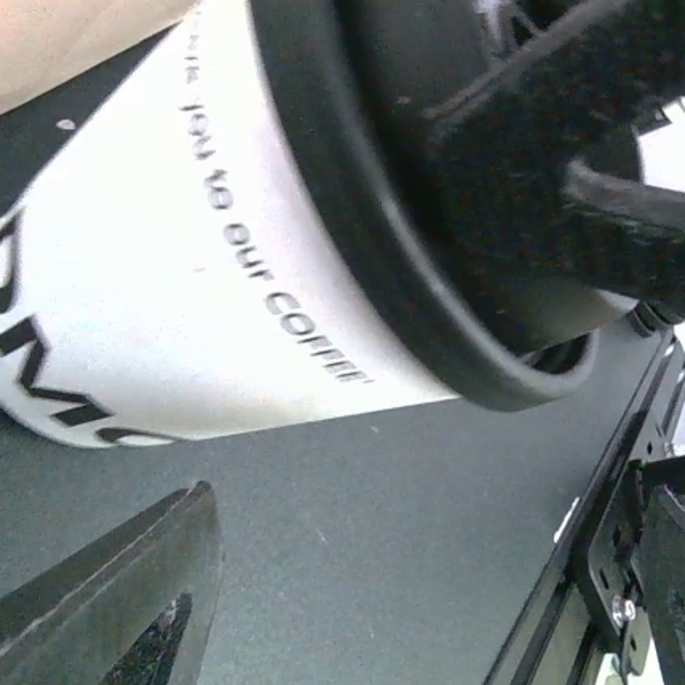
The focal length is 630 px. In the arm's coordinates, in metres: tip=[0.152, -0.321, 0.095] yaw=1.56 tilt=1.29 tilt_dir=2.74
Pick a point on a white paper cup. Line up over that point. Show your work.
White paper cup: pixel (162, 294)
Where the gripper would land: (118, 603)
Error right in the image ≈ -0.045 m (measured parallel to the ground, though from here the point appears right of the landing spot)
Error up in the image ≈ 0.023 m
Image right, in the arm's axes = (cos(yaw), sin(yaw)) = (cos(1.56), sin(1.56)) = (0.011, 1.000)
Image up, in the arm's axes = (-sin(yaw), cos(yaw)) = (-1.000, 0.011)
Move = error right · image right + error up · image up = -0.045 · (0.011, 1.000) + 0.023 · (-1.000, 0.011) = (-0.023, -0.045) m
Target = tip + move = (0.152, -0.321) + (-0.023, -0.045) = (0.129, -0.366) m
Length of the move = √((-0.023)² + (-0.045)²) = 0.051 m
Already lined up (within 0.02 m)? 0.051 ≥ 0.02, so no
